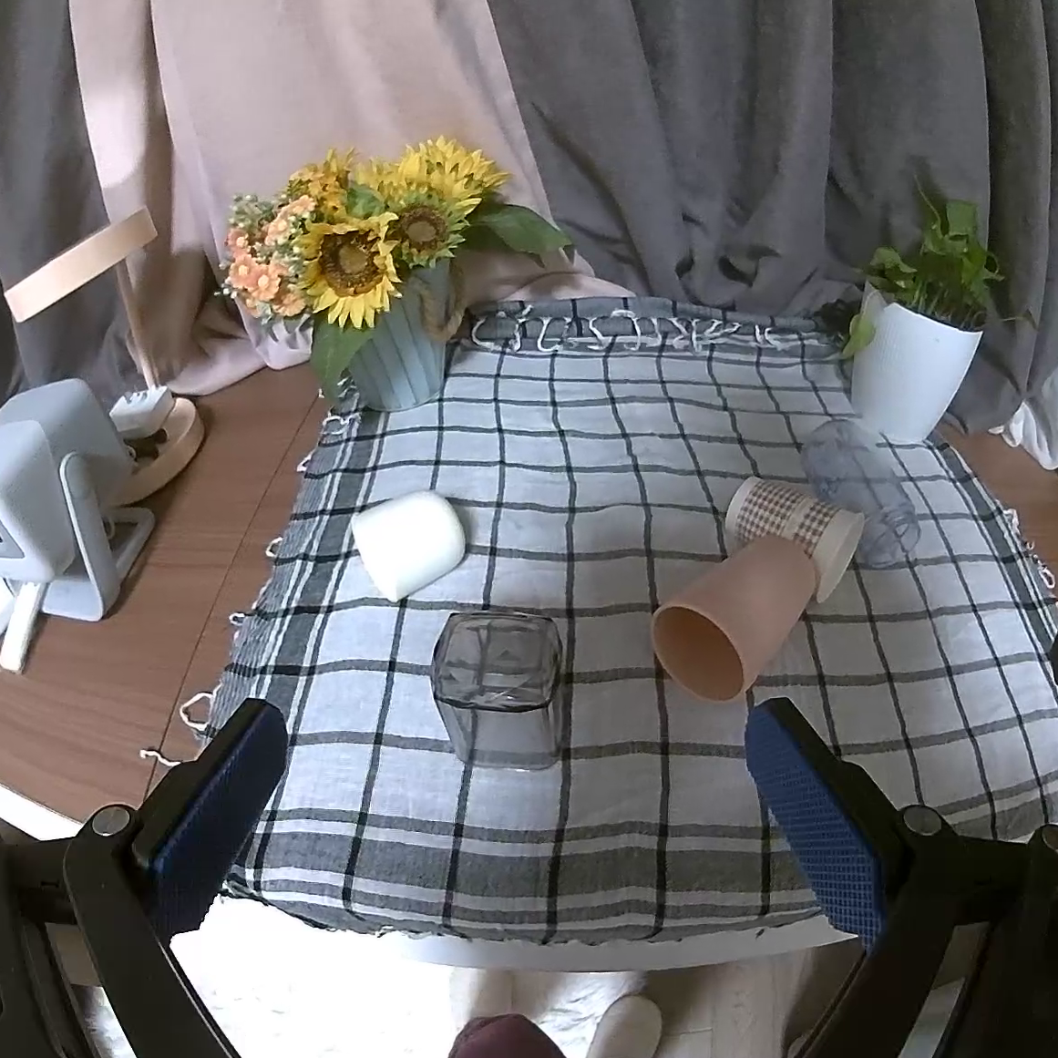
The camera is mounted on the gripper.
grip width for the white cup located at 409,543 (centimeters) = 7.7
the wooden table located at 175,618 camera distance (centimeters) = 41.7
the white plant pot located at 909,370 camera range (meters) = 0.445
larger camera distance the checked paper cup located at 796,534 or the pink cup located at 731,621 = checked paper cup
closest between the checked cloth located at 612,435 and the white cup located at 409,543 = white cup
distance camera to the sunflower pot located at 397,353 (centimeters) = 52.4
